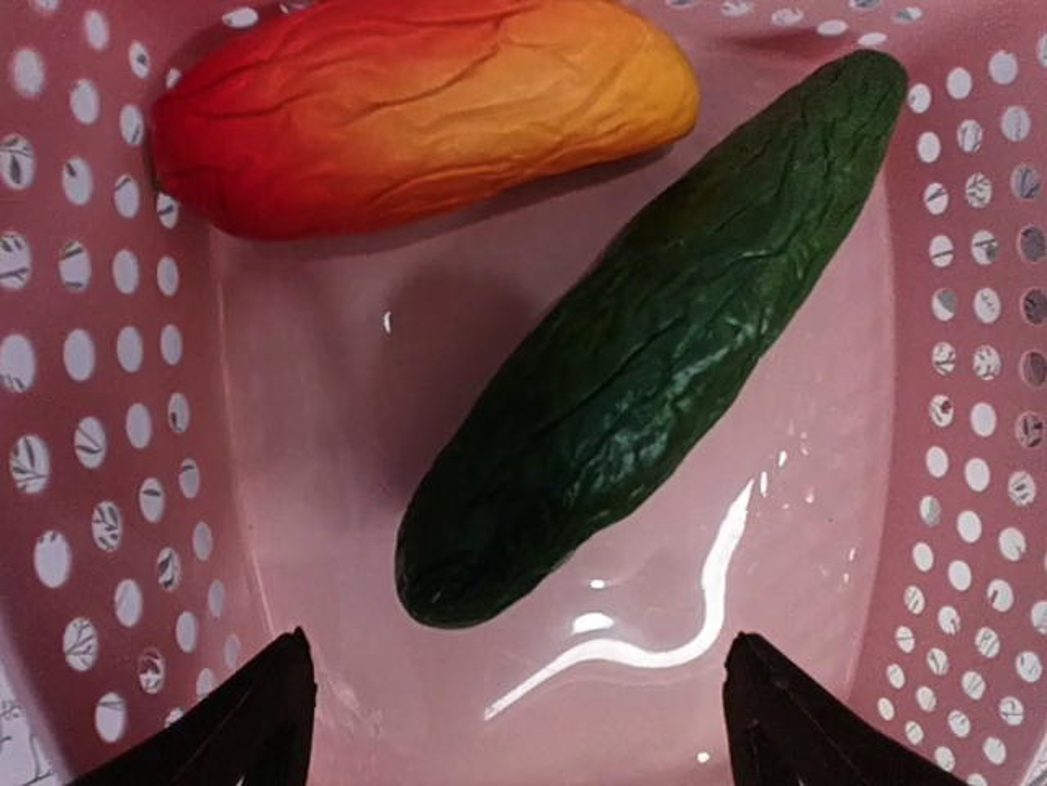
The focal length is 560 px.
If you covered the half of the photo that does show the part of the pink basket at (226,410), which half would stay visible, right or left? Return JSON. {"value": "right"}
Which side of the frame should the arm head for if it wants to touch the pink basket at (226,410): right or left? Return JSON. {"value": "left"}
